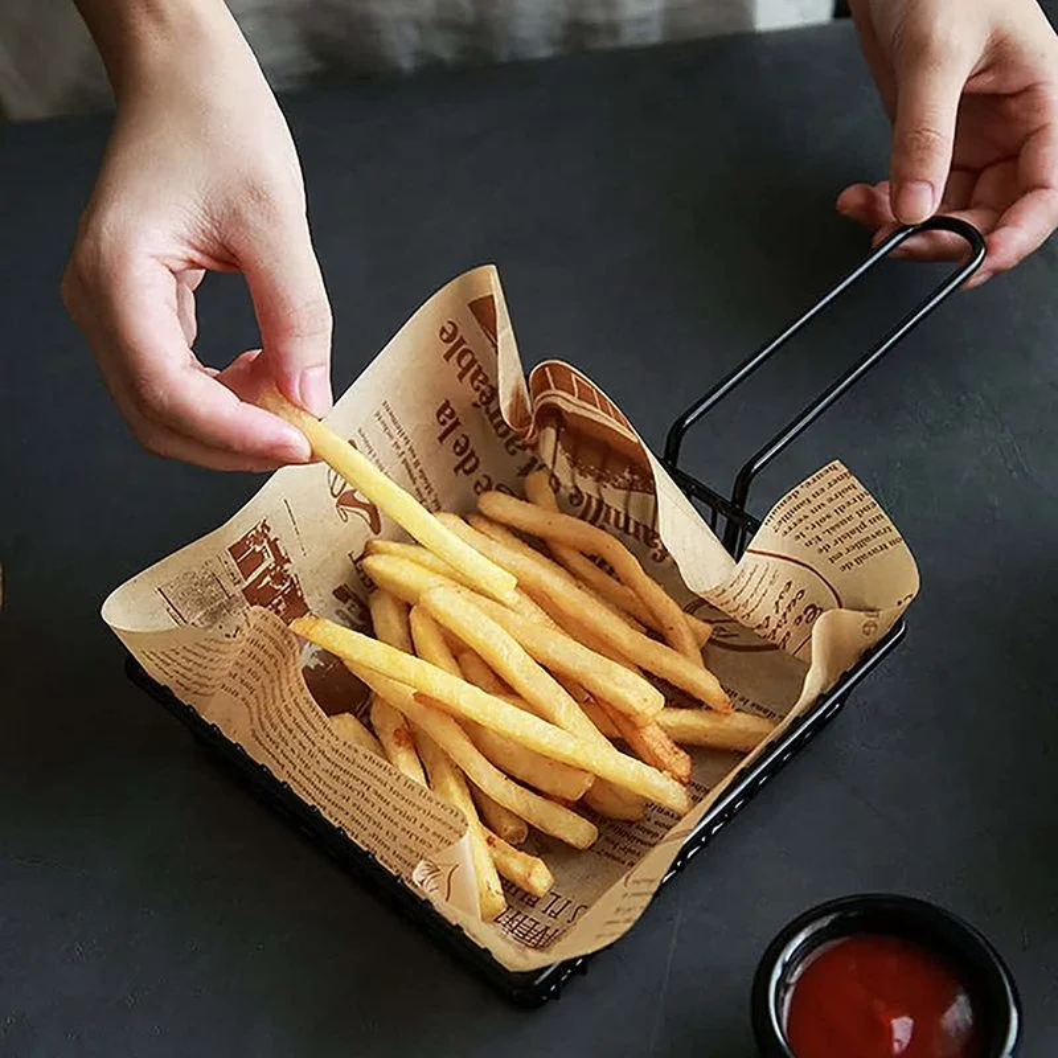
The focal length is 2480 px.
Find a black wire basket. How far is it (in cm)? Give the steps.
Location: (734, 541)
Edges: (377, 892), (979, 263)
Span in pixels = sqrt((979 - 377)^2 + (892 - 263)^2) = 871 px
Physical span ≈ 24.0 cm
Distance from the camera = focal length * physical span / span in pixels = 2480 * 24.0 / 871 = 68.3 cm
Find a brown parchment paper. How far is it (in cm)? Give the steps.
Location: (454, 459)
Edges: (110, 618), (917, 585)
Span in pixels = sqrt((917 - 110)^2 + (618 - 585)^2) = 808 px
Physical span ≈ 23.2 cm
Distance from the camera = focal length * physical span / span in pixels = 2480 * 23.2 / 808 = 71.2 cm
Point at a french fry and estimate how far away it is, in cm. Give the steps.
Location: (492, 714)
Edges: (294, 623), (687, 802)
Span in pixels = sqrt((687 - 294)^2 + (802 - 623)^2) = 432 px
Physical span ≈ 11.6 cm
Distance from the camera = focal length * physical span / span in pixels = 2480 * 11.6 / 432 = 66.6 cm
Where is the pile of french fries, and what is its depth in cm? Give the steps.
Location: (523, 668)
Edges: (261, 402), (673, 811)
Span in pixels = sqrt((673 - 261)^2 + (811 - 402)^2) = 581 px
Physical span ≈ 16.2 cm
Distance from the camera = focal length * physical span / span in pixels = 2480 * 16.2 / 581 = 69.1 cm
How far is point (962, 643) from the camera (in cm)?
75.0
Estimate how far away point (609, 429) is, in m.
0.735
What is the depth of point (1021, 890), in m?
0.688
